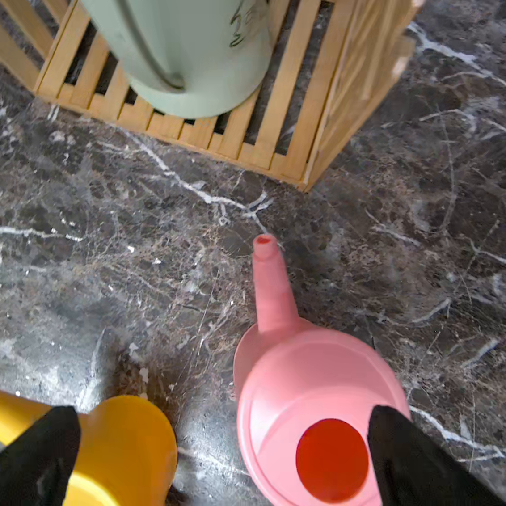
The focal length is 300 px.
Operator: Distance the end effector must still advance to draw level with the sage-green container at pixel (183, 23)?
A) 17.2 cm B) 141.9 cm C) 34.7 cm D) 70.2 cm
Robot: A
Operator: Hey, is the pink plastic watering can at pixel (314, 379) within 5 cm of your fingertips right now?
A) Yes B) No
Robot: B
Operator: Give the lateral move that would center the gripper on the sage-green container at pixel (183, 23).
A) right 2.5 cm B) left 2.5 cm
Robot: B
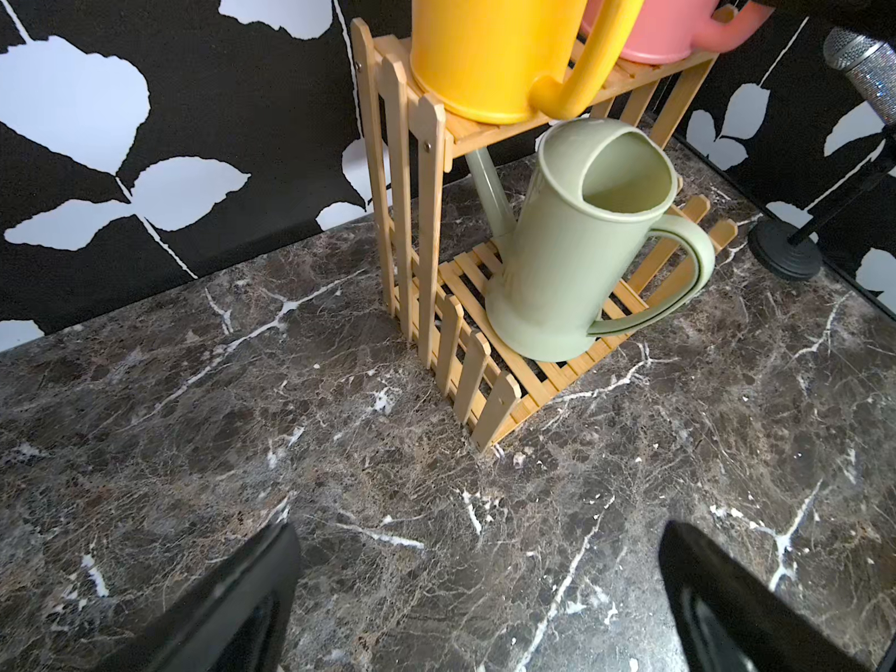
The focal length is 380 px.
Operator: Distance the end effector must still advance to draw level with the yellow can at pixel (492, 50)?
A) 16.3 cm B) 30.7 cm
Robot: A
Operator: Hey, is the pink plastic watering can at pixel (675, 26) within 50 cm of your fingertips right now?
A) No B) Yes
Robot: B
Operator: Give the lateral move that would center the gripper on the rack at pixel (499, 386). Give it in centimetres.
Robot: Right 1.7 cm.
